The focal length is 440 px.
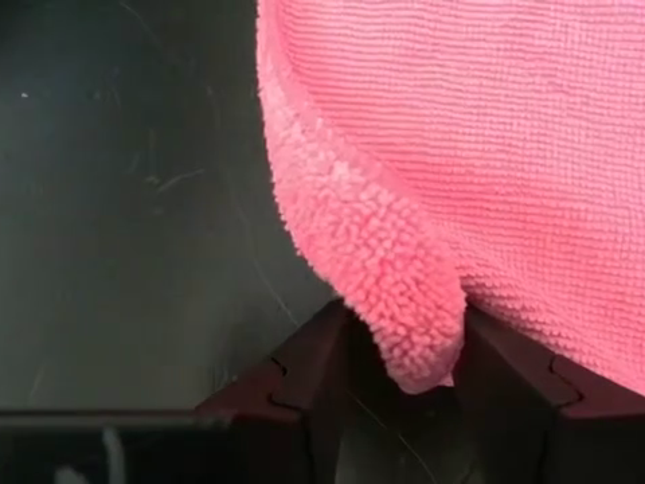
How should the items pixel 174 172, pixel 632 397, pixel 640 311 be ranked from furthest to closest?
pixel 174 172 → pixel 640 311 → pixel 632 397

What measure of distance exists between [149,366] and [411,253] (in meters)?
0.08

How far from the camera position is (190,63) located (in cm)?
13.2

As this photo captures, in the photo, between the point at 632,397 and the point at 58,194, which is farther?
the point at 58,194

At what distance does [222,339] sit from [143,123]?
0.07 m

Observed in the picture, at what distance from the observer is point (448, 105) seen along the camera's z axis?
0.11 metres

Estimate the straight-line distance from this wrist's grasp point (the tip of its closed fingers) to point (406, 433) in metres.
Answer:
0.03

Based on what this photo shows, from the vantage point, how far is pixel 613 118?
106 mm

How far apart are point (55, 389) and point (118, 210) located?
53 millimetres

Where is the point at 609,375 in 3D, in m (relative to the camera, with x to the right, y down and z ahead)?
(0.066, 0.031, 0.094)

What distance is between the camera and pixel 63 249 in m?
0.13

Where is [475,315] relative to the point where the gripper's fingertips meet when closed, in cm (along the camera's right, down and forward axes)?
(1.3, -0.4, -1.7)

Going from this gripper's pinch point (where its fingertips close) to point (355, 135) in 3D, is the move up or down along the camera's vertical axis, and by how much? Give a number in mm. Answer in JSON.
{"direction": "up", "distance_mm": 48}

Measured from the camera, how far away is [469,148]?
11.1 centimetres

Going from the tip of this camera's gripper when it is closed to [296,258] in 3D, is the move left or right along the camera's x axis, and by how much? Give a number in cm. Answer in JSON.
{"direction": "left", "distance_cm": 2.6}

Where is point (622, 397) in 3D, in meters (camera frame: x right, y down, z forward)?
(0.042, 0.022, 0.057)

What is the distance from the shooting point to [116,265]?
0.13m

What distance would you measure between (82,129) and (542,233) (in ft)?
0.44

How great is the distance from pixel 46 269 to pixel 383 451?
10.8 centimetres

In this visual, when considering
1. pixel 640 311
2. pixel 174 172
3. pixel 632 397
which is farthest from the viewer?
pixel 174 172

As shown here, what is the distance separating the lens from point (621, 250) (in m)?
0.10

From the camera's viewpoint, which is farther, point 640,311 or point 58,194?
point 58,194

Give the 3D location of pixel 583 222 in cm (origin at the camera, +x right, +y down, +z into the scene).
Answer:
(6.6, -0.5, 10.4)

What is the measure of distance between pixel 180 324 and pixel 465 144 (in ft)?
0.30

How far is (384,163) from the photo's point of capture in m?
0.11

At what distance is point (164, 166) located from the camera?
12.9 cm

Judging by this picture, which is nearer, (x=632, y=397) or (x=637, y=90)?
(x=632, y=397)
